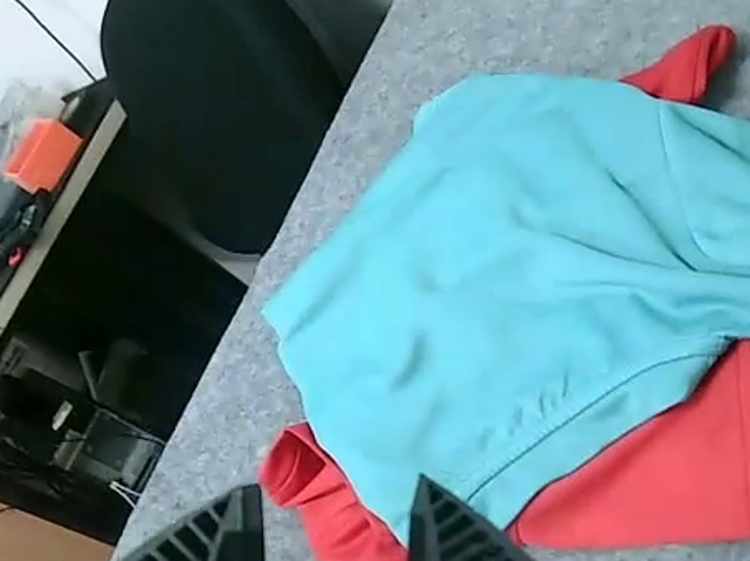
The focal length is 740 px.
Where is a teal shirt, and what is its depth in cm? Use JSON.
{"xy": [557, 278], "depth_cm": 34.9}
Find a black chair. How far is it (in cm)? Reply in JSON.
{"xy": [211, 96], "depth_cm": 79.0}
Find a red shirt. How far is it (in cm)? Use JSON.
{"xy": [673, 479], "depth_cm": 29.0}
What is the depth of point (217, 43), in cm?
71.6
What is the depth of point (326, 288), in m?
0.458
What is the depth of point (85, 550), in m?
1.410
